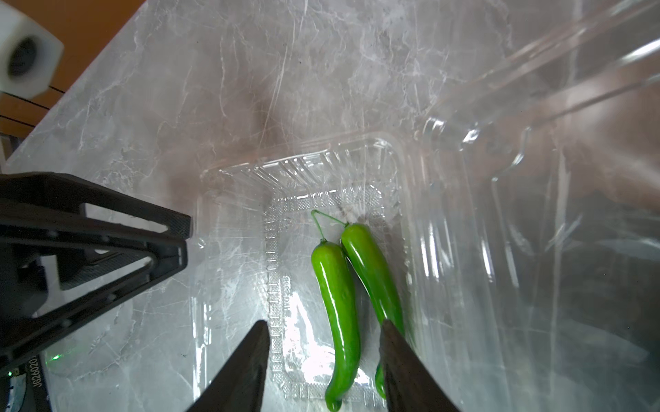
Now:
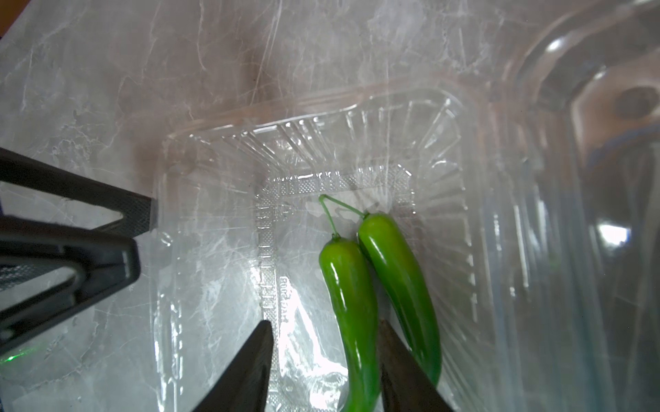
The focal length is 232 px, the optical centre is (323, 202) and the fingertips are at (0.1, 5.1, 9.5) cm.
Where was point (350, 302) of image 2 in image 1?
[335, 295]
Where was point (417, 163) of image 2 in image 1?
[385, 184]
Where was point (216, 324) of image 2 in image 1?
[232, 317]
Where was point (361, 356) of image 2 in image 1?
[344, 338]
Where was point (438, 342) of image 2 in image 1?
[402, 323]
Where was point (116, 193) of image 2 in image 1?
[164, 212]
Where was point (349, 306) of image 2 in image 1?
[334, 298]
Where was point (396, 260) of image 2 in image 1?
[370, 260]
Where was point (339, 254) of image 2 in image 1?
[326, 254]
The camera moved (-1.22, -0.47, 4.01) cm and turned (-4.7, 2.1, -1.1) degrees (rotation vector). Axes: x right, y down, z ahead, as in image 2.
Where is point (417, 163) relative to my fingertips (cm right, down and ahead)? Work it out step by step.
In image 1: (385, 184)
Lens distortion: small
Without the rotation = (385, 184) rotated by (4.7, -2.1, 1.1) degrees = (377, 166)
Disparity in x = 377 − 417 = -40 px
Pixels from centre = 377 − 323 = 54 px
Depth = (focal length × move right − pixels from centre × move ahead) / disparity = (232 × (-1.22) − 54 × 4.01) / (-40) = (-283.04 − 216.54) / (-40) = -499.58 / (-40) = 12.5 cm
Right of the camera = (x − centre x) × depth / focal length = (417 − 323) × 12.5 / 232 = 5.1 cm
Down from the camera = (y − centre y) × depth / focal length = (163 − 202) × 12.5 / 232 = -2.1 cm
Offset = (right, down, depth) − fingertips = (5.1, -2.1, 12.5) − (0.1, 5.1, 9.5) = (5.0, -7.2, 3.0) cm
Between the fingers? no
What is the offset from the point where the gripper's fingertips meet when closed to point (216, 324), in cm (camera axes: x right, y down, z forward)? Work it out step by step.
In image 1: (232, 317)
Lens distortion: small
Without the rotation = (232, 317) rotated by (4.7, -2.1, 1.1) degrees = (224, 294)
Disparity in y = 294 − 324 = -30 px
Pixels from centre = 294 − 202 = 92 px
Depth = (focal length × move down − pixels from centre × move ahead) / disparity = (232 × (-0.47) − 92 × 4.01) / (-30) = (-109.04 − 368.92) / (-30) = -477.96 / (-30) = 15.9 cm
Right of the camera ≈ -7.4 cm
Down from the camera ≈ 7.9 cm
Offset = (right, down, depth) − fingertips = (-7.4, 7.9, 15.9) − (0.1, 5.1, 9.5) = (-7.5, 2.8, 6.4) cm
Between the fingers? no
